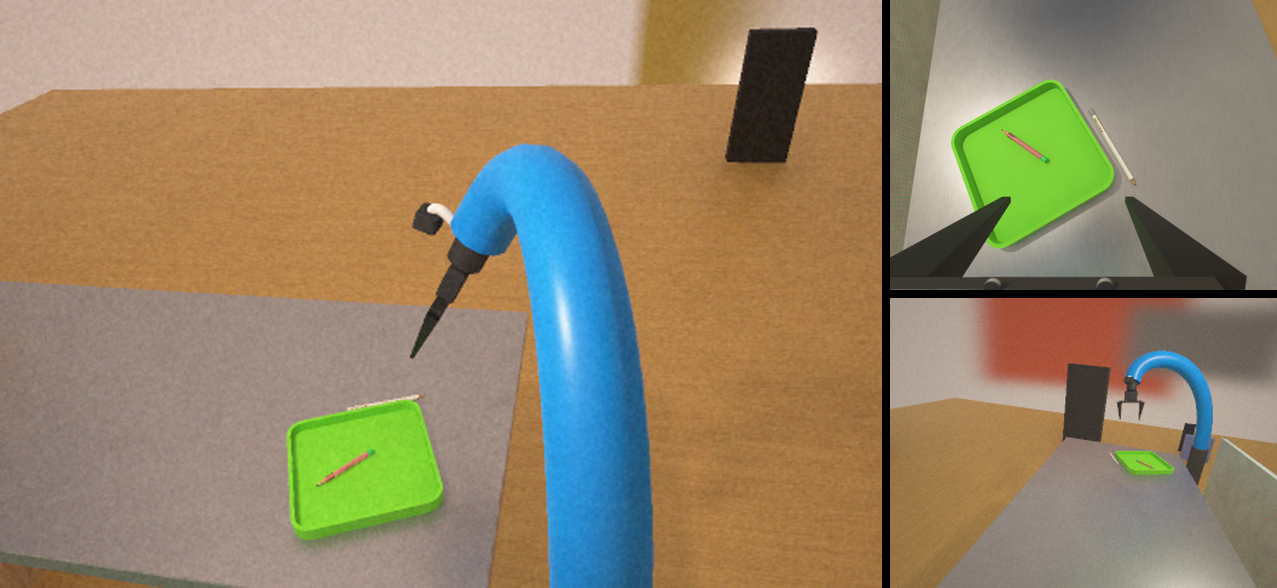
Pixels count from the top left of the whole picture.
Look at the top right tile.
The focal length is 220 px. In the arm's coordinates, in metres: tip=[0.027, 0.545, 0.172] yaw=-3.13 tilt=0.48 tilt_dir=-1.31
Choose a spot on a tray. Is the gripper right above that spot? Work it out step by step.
Tray: pixel (1024, 172)
Going straight down, the gripper lands at: (1090, 206)
Error right in the image ≈ -0.101 m
Error up in the image ≈ 0.051 m
Image right, in the arm's axes = (cos(yaw), sin(yaw)) = (cos(-3.13), sin(-3.13)) = (-1.000, -0.012)
Image up, in the arm's axes = (-sin(yaw), cos(yaw)) = (0.012, -1.000)
Move = error right · image right + error up · image up = -0.101 · (-1.000, -0.012) + 0.051 · (0.012, -1.000) = (0.102, -0.050) m
Goal = tip + move = (0.027, 0.545) + (0.102, -0.050) = (0.129, 0.495) m
Distance to move = √(0.102² + (-0.050)²) = 0.114 m
Lined up (within 0.02 m)? 0.114 ≥ 0.02, so no
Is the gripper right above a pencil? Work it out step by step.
Pencil: pixel (1112, 146)
Going straight down, the gripper lands at: (1090, 206)
Error right in the image ≈ 0.035 m
Error up in the image ≈ 0.088 m
Image right, in the arm's axes = (cos(yaw), sin(yaw)) = (cos(-3.13), sin(-3.13)) = (-1.000, -0.012)
Image up, in the arm's axes = (-sin(yaw), cos(yaw)) = (0.012, -1.000)
Move = error right · image right + error up · image up = 0.035 · (-1.000, -0.012) + 0.088 · (0.012, -1.000) = (-0.034, -0.088) m
Goal = tip + move = (0.027, 0.545) + (-0.034, -0.088) = (-0.007, 0.457) m
Distance to move = √((-0.034)² + (-0.088)²) = 0.094 m
Lined up (within 0.02 m)? 0.094 ≥ 0.02, so no
